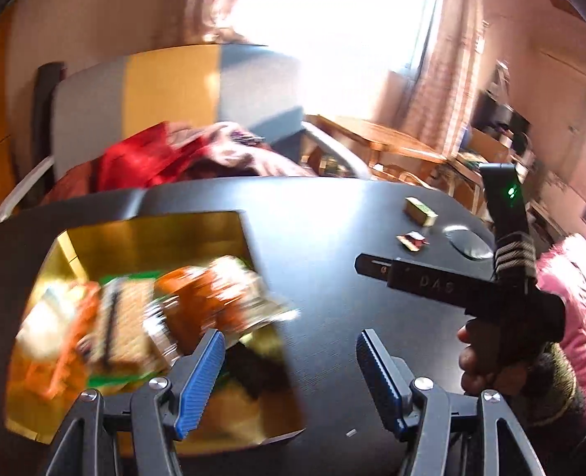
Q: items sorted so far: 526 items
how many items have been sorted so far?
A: 526 items have been sorted so far.
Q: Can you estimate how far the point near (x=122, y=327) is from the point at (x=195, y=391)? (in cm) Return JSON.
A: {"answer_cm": 14}
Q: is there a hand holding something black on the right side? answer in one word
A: yes
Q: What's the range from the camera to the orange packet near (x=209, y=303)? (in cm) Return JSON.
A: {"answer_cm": 17}
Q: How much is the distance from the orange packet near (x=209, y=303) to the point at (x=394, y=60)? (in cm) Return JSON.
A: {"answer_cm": 174}
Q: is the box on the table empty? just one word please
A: no
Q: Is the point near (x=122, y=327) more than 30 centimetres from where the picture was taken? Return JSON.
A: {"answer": false}
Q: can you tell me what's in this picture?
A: a yellowish open box full of blurry packets and other items sits on a dark table, with black gripper jaws in front, a hand holding a black device on the right, and a chair with a red cloth behind.
